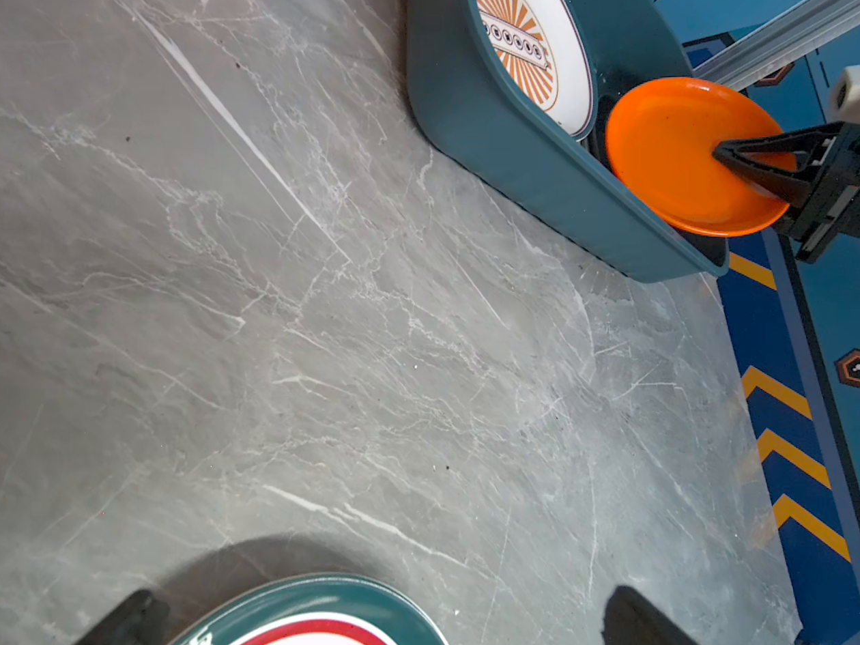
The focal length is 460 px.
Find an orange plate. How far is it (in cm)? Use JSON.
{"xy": [681, 115], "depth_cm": 40.0}
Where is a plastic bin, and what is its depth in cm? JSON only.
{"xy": [480, 120], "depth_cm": 26.4}
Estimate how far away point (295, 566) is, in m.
0.195
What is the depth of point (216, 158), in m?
0.208
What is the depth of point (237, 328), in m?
0.198
